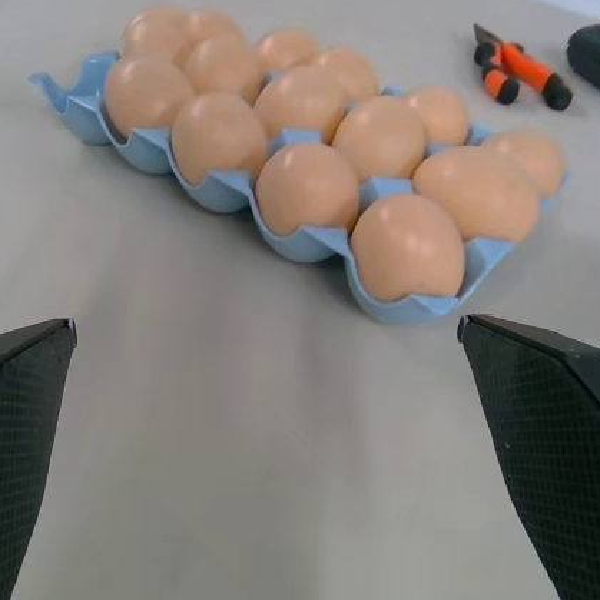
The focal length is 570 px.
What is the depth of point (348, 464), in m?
0.18
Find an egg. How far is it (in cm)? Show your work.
Location: (490, 198)
Endpoints: (440, 152), (526, 235)
Apparent span = sqrt((526 - 440)**2 + (235 - 152)**2) = 120 px
True span ~ 4.9 cm
Depth = focal length * true span / apparent span = 570 * 4.9 / 120 = 23.3 cm
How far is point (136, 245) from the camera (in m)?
0.25
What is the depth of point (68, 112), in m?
0.28
